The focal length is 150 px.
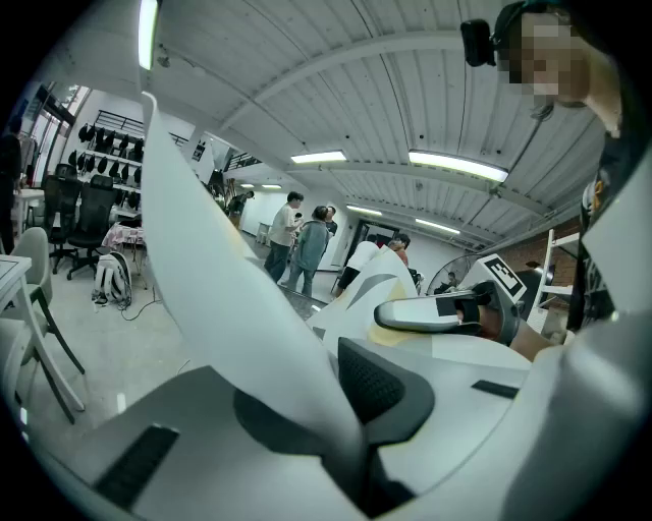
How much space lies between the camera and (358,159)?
276.2 cm

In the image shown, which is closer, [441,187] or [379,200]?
[441,187]

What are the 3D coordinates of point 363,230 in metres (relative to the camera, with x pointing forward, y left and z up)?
(5.355, -1.198, 1.145)

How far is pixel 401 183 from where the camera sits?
3011 mm

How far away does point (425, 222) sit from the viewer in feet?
12.164

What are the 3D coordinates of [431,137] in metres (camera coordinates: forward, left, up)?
(1.485, -1.358, 1.669)

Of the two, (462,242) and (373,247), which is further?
(462,242)

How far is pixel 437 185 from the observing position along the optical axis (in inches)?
97.20

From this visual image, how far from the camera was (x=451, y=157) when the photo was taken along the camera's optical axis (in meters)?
1.271

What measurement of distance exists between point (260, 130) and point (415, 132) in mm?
3019

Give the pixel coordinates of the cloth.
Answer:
[235,316]

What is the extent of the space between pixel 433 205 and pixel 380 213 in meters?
1.608

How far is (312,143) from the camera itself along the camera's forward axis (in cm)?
269.3

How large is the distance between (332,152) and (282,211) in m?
1.251

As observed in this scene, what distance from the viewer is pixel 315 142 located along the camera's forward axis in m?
2.635

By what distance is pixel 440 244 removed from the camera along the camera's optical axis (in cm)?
438.0

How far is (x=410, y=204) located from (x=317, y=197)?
9.456 feet
